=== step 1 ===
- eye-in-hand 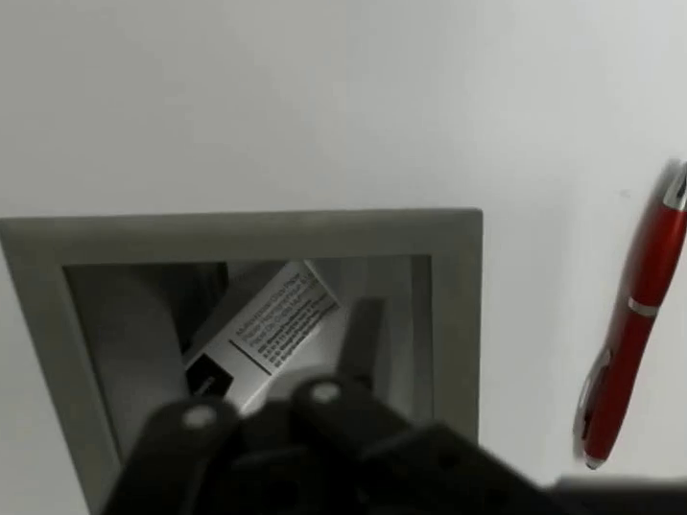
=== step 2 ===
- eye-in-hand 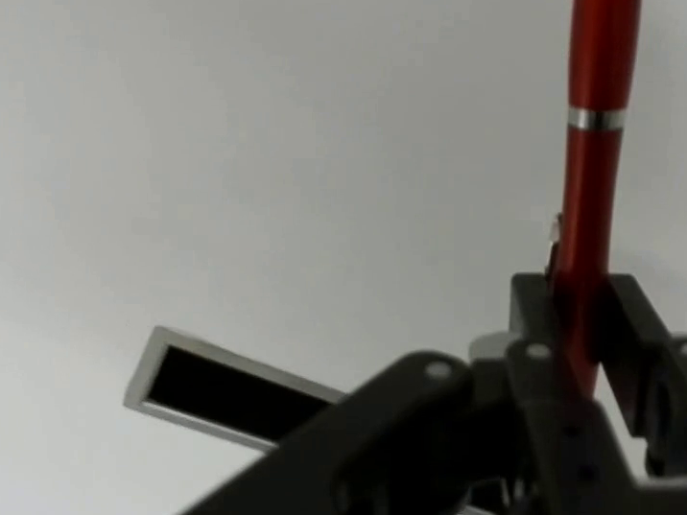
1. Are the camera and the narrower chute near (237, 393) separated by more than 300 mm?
yep
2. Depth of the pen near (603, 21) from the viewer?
approx. 122 mm
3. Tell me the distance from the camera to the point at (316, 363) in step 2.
approx. 341 mm
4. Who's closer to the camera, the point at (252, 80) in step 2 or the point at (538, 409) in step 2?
the point at (538, 409) in step 2
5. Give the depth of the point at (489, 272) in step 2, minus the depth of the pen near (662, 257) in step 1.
55 mm
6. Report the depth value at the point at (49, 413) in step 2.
approx. 400 mm
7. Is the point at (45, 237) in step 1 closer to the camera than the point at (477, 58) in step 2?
nope
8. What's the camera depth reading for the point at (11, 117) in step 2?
approx. 267 mm
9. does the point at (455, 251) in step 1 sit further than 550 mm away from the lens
nope
